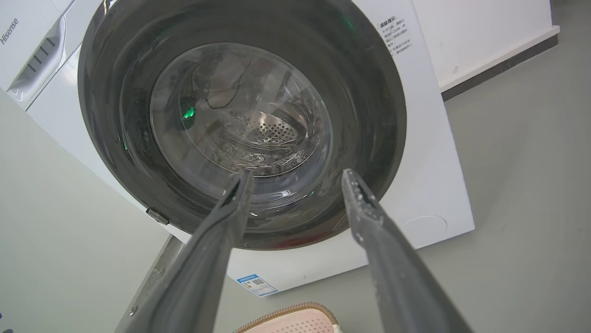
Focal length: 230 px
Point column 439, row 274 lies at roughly 50.5cm from the camera.
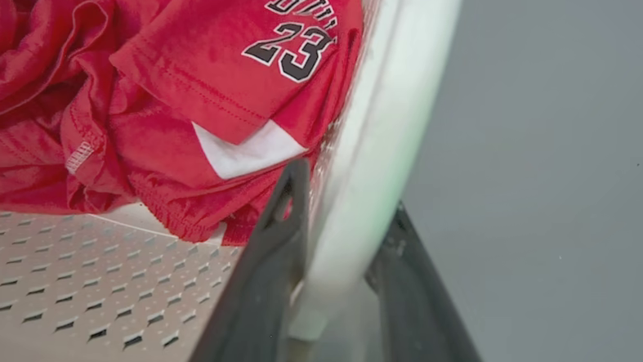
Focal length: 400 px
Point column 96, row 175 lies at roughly 21.0cm from the camera.
